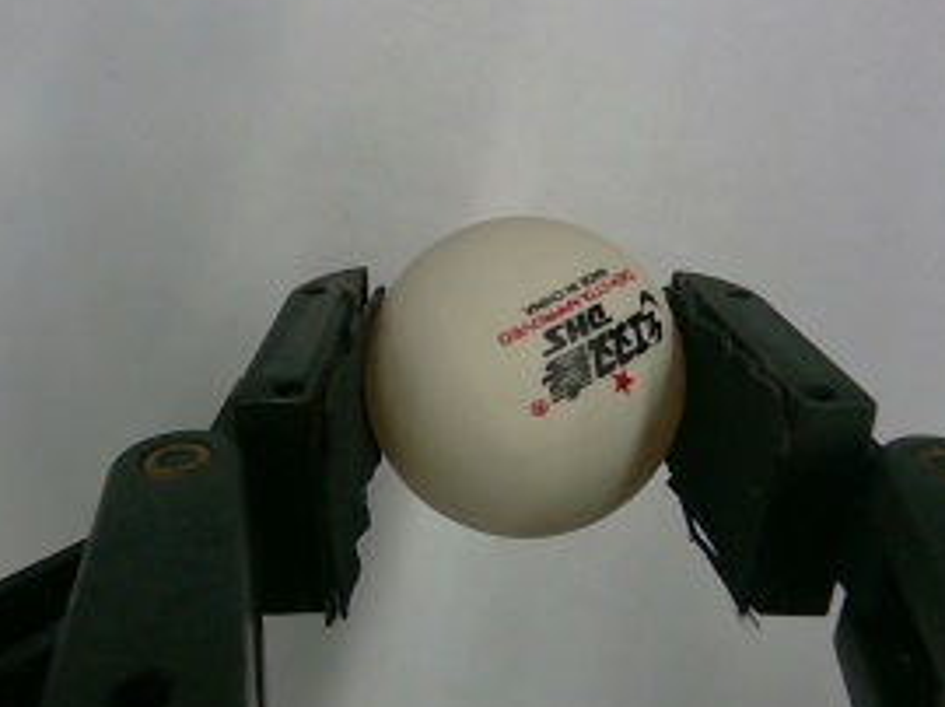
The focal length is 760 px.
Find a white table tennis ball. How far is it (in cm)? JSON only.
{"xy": [523, 372], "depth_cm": 7.0}
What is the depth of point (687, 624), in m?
0.19
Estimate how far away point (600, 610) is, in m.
0.19
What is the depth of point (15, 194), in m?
0.18
